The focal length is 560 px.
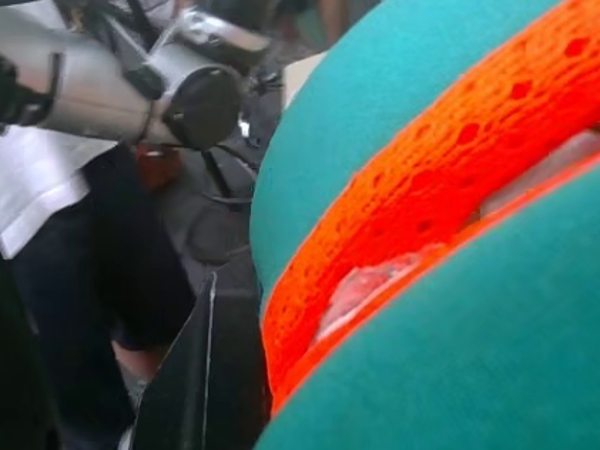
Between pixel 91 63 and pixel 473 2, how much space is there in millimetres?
320

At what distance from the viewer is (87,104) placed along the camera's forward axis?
1.122 ft

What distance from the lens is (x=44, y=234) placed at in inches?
25.06

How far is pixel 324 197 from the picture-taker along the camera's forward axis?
0.219 feet

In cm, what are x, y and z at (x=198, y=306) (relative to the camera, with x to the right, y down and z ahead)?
(-1.4, 1.1, 7.7)

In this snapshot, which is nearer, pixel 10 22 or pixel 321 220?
pixel 321 220

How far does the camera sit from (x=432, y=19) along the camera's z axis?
0.067 metres

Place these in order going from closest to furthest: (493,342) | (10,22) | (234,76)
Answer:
(493,342), (10,22), (234,76)

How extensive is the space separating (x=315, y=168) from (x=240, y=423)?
0.103 feet

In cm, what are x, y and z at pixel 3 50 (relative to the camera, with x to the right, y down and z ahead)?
(-15.8, -9.3, 28.6)

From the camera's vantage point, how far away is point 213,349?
7.0 centimetres

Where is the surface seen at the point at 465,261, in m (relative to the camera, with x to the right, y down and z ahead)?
(0.015, 0.003, 0.053)

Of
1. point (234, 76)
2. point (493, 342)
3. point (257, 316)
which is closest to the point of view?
point (493, 342)

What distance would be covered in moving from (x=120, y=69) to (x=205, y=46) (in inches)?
2.79

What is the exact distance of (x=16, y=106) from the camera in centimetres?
30.6

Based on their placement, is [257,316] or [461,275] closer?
[461,275]

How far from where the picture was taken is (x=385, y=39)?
6.8cm

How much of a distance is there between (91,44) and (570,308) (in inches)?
13.93

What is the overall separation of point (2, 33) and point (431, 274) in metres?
0.306

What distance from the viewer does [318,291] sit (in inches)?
2.52

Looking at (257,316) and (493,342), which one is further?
(257,316)

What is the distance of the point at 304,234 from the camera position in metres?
0.067

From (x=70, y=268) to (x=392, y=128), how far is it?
2.232 feet
